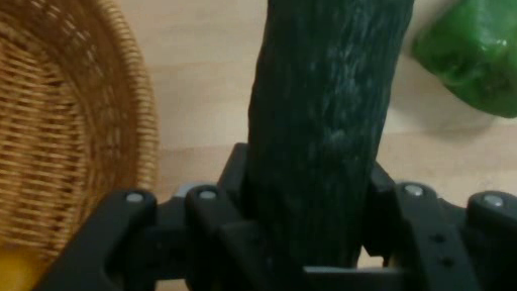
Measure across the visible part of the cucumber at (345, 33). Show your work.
True size ≈ 3.0 cm
Edges: (267, 15), (400, 47)
Size in pixels = √((400 - 267)² + (47 - 15)²) = 137 px
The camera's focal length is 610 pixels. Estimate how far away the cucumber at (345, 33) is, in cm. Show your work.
Distance from the camera = focal length × true size / size in pixels = 610 × 3.0 / 137 = 13.4 cm
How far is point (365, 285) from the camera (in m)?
0.11
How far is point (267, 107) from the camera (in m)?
0.14
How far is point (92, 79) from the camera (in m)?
0.33
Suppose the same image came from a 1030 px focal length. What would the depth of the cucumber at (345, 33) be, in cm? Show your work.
Distance from the camera = focal length × true size / size in pixels = 1030 × 3.0 / 137 = 22.6 cm
